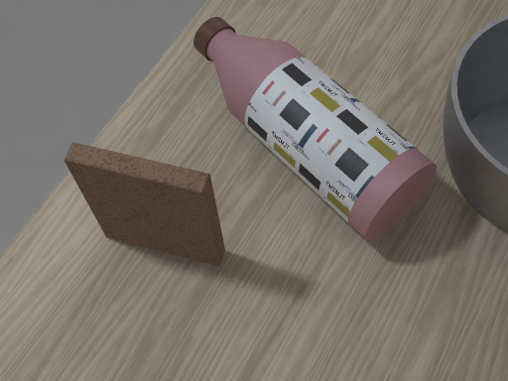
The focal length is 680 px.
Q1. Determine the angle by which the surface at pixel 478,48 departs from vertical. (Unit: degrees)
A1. 2

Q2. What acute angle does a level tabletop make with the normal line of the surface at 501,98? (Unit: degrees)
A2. 24

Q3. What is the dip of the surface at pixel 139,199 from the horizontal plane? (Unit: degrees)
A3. 90

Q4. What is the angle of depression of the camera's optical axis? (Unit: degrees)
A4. 61

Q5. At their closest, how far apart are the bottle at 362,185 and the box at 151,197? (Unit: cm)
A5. 6.4

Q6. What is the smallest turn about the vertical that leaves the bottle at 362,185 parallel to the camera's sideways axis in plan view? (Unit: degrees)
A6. 49

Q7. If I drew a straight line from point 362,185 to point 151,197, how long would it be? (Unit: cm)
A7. 12.6

